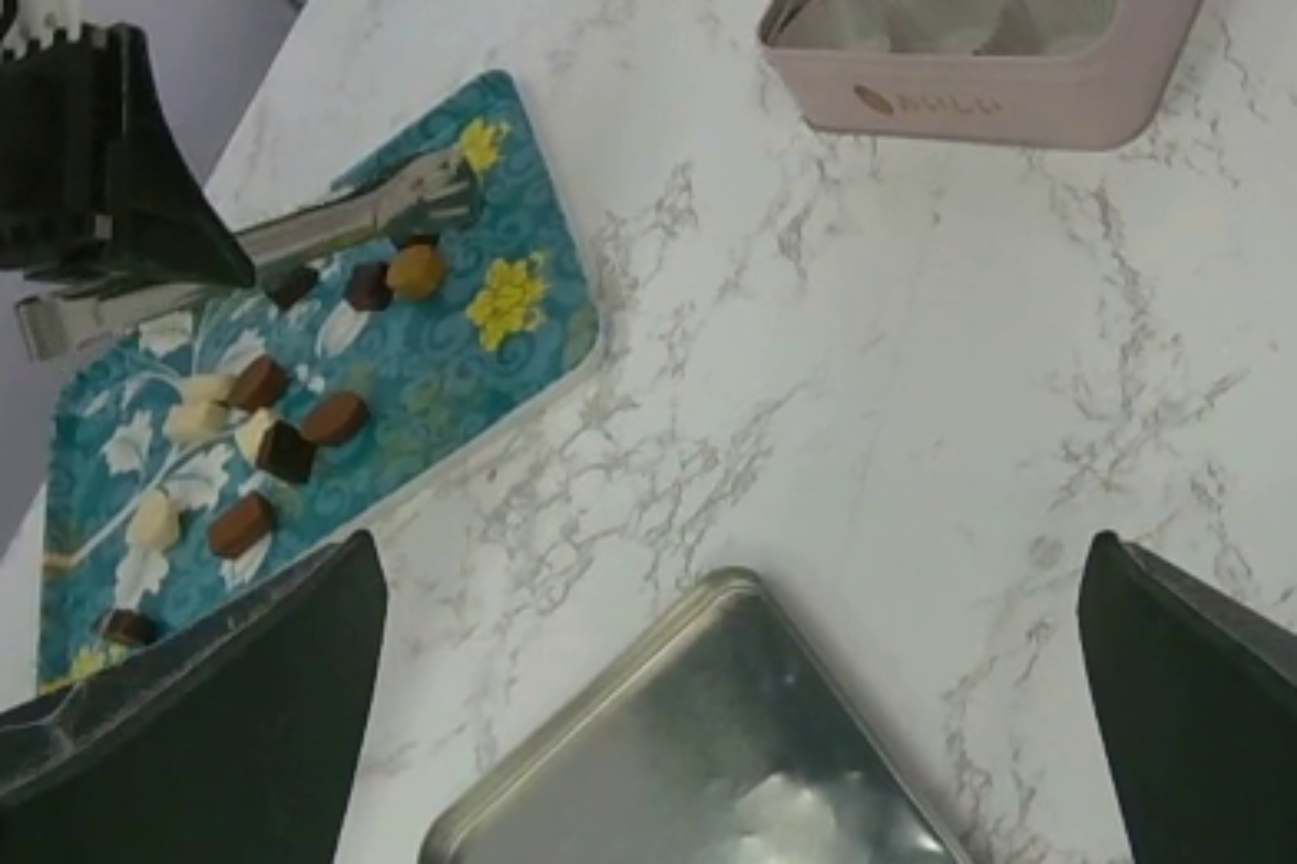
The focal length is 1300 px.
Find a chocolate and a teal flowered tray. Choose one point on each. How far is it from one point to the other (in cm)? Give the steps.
Chocolate: pixel (243, 524), depth ≈ 67.6 cm
Teal flowered tray: pixel (451, 365), depth ≈ 68.0 cm
Difference in the image plane ≈ 13.7 cm
Depth difference = 68.0 - 67.6 = 0.4 cm
Straight-line distance = √(difference in the image plane² + depth difference²) = √(13.7² + 0.4²) = 13.7 cm
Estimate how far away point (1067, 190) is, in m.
0.550
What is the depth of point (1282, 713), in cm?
9.3
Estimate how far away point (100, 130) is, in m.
0.518
